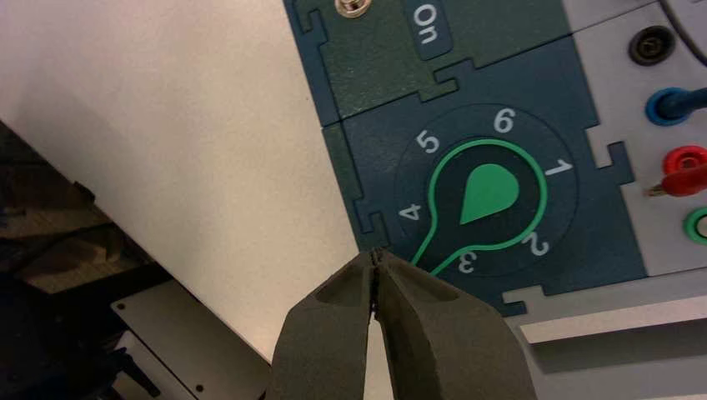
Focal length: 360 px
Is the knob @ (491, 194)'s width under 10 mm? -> No
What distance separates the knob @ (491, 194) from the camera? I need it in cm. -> 13.2 cm
